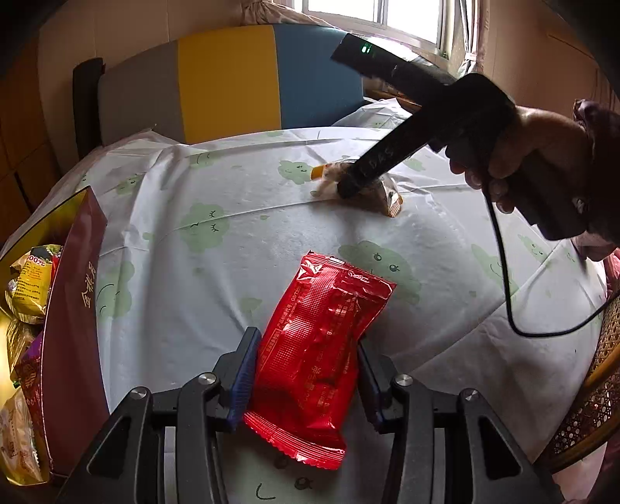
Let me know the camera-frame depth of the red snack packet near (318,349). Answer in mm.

101

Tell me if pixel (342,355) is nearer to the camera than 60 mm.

no

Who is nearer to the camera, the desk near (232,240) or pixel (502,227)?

desk near (232,240)

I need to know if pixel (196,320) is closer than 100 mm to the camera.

no

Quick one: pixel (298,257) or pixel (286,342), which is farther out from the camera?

pixel (298,257)

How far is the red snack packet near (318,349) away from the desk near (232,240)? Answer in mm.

113

